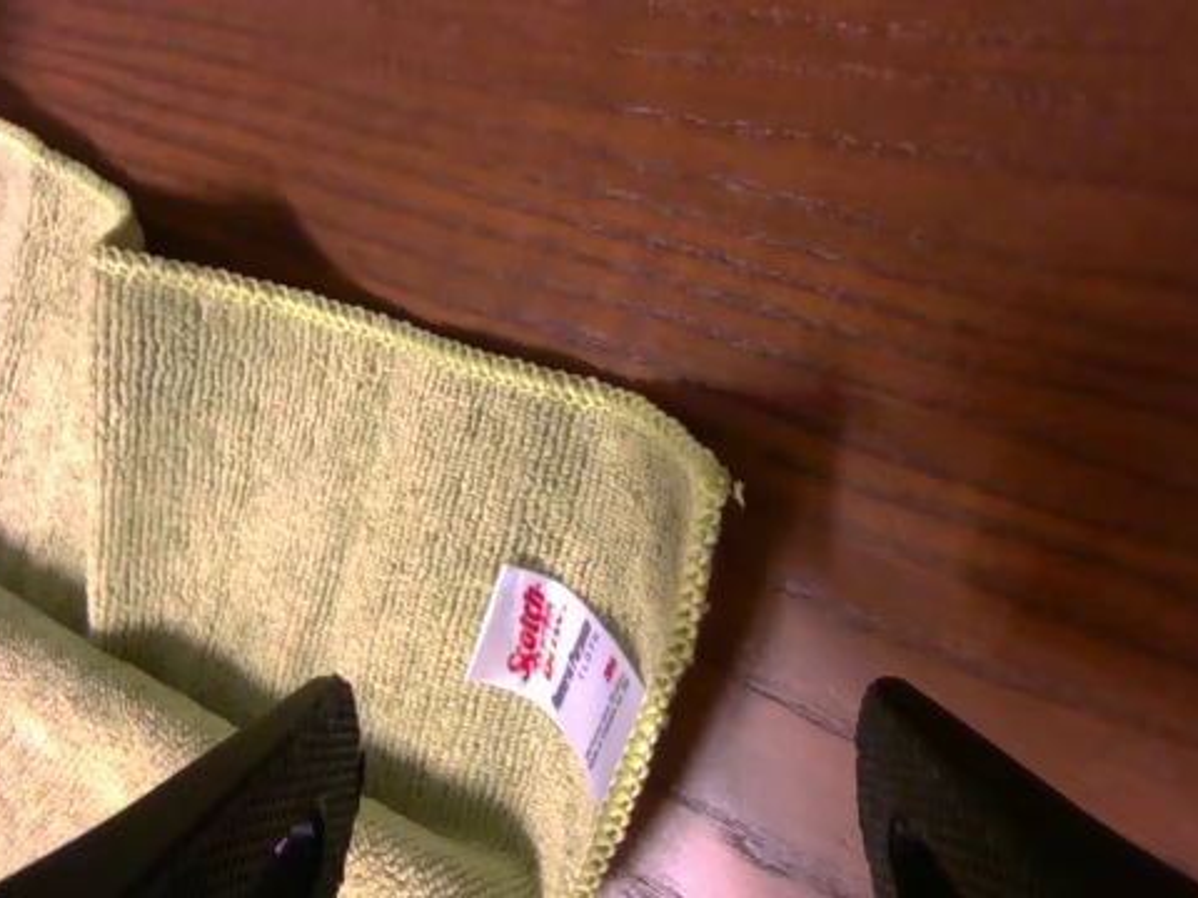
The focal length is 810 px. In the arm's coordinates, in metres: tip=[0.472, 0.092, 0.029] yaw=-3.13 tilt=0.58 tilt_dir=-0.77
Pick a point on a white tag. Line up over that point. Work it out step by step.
White tag: pixel (547, 657)
Where the gripper would land: (659, 690)
Error right in the image ≈ -0.028 m
Error up in the image ≈ -0.004 m
Image right, in the arm's axes = (cos(yaw), sin(yaw)) = (cos(-3.13), sin(-3.13)) = (-1.000, -0.012)
Image up, in the arm's axes = (-sin(yaw), cos(yaw)) = (0.012, -1.000)
Move = error right × image right + error up × image up = -0.028 × (-1.000, -0.012) + (-0.004) × (0.012, -1.000) = (0.028, 0.004) m
Goal = tip + move = (0.472, 0.092) + (0.028, 0.004) = (0.500, 0.096) m
Distance to move = √(0.028² + 0.004²) = 0.028 m
Lined up before moving (within 0.02 m)? 0.028 ≥ 0.02, so no
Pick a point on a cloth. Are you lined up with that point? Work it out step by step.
Cloth: pixel (165, 457)
Where the gripper would land: (659, 690)
Error right in the image ≈ -0.120 m
Error up in the image ≈ 0.029 m
Image right, in the arm's axes = (cos(yaw), sin(yaw)) = (cos(-3.13), sin(-3.13)) = (-1.000, -0.012)
Image up, in the arm's axes = (-sin(yaw), cos(yaw)) = (0.012, -1.000)
Move = error right × image right + error up × image up = -0.120 × (-1.000, -0.012) + 0.029 × (0.012, -1.000) = (0.120, -0.028) m
Goal = tip + move = (0.472, 0.092) + (0.120, -0.028) = (0.592, 0.064) m
Distance to move = √(0.120² + (-0.028)²) = 0.123 m
Lined up (within 0.02 m)? 0.123 ≥ 0.02, so no
